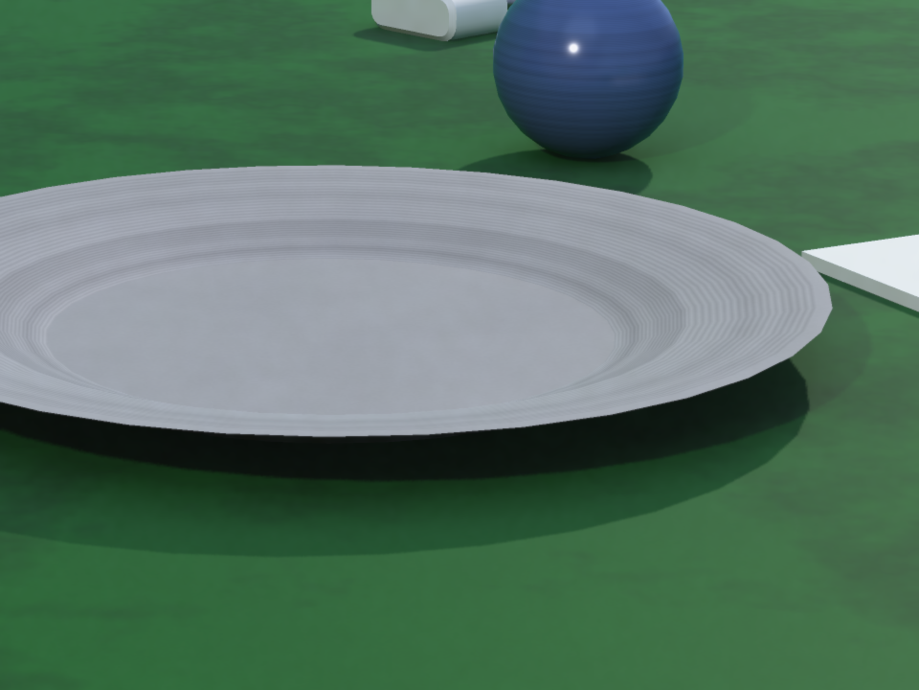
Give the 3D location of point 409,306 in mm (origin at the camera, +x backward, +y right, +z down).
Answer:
(-717, -11, -9)

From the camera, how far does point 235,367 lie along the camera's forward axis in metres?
0.671

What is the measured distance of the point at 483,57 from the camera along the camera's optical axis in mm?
1001

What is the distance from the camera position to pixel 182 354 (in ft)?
2.230

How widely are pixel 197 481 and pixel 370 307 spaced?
112 millimetres

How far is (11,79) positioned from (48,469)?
1.181ft

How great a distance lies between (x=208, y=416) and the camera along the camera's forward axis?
61.2cm

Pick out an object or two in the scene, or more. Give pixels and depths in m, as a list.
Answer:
- plate (380, 302): 0.720 m

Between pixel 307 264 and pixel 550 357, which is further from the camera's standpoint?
pixel 307 264

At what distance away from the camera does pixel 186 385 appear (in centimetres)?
65.9

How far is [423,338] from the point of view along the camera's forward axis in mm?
693

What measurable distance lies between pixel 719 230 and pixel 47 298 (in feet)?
0.503

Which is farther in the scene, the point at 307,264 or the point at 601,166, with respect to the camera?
the point at 601,166

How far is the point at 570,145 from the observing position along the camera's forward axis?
0.858m

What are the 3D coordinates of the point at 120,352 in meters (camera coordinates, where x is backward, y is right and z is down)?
(-0.680, -0.071, 0.002)

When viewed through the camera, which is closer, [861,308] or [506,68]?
[861,308]

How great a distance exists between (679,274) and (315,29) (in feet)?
1.131

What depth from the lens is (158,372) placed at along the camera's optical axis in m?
0.667
